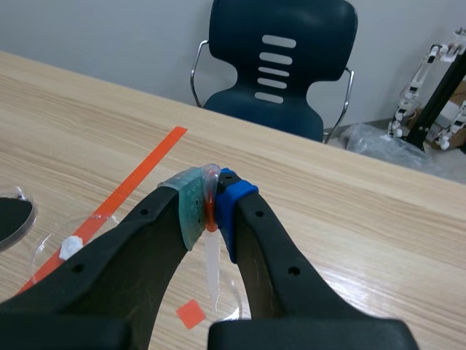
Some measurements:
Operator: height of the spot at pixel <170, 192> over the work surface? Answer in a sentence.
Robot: Its height is 19.8 cm.
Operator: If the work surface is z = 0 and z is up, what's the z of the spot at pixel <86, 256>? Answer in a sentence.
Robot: It's 20.9 cm up.
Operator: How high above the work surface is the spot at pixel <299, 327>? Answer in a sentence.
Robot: Its height is 22.6 cm.
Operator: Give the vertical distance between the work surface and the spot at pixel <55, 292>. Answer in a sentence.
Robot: Its height is 21.3 cm.
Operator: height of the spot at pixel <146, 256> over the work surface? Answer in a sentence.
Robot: Its height is 19.7 cm.
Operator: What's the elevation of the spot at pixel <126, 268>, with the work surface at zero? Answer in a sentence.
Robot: Its height is 20.3 cm.
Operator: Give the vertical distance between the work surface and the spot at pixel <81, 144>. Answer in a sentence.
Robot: Its height is 0.0 cm.
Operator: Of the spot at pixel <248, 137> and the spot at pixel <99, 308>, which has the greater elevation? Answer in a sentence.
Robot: The spot at pixel <99, 308> is higher.
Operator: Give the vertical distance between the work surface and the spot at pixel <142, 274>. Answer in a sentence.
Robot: It's 19.4 cm up.
